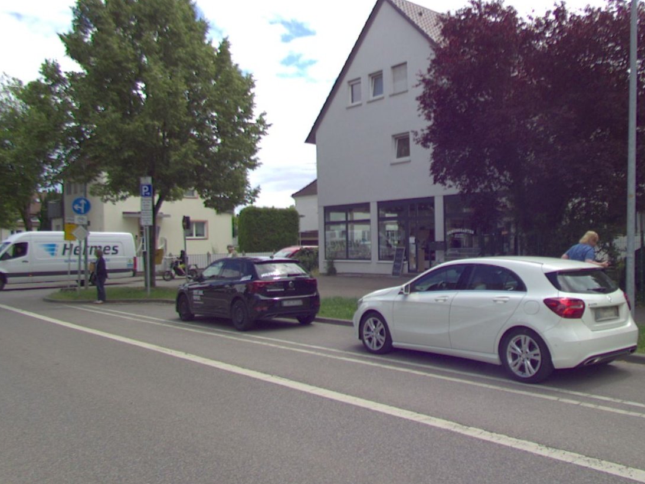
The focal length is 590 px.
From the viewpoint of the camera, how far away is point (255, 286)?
37.6 feet

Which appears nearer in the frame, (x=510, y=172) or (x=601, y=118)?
(x=601, y=118)

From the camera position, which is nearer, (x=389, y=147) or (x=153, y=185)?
(x=153, y=185)

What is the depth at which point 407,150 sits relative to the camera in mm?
24392

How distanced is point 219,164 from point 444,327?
18617mm

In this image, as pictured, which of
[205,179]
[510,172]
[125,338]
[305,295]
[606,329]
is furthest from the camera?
[205,179]

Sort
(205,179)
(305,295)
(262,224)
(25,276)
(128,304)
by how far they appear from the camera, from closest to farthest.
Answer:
(305,295) < (128,304) < (205,179) < (25,276) < (262,224)

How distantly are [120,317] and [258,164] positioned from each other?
10.3m

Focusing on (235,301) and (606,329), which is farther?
(235,301)

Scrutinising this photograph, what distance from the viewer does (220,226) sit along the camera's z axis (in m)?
43.7

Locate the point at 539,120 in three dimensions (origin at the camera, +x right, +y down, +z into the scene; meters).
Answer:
(4.90, -2.68, 12.82)

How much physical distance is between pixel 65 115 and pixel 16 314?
9.80 metres

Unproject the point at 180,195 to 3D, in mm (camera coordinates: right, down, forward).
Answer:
(-6068, -1938, 26458)

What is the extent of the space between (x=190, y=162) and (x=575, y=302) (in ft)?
52.9

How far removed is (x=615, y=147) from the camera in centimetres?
1162

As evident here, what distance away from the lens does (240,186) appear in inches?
832

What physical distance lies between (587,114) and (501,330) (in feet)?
26.5

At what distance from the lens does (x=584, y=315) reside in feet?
20.1

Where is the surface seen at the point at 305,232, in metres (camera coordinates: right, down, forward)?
(-1.41, -0.88, 56.61)

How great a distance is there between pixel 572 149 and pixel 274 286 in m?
6.58

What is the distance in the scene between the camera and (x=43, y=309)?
18.4 meters

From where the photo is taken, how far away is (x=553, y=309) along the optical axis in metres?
6.17

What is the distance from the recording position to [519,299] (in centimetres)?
656
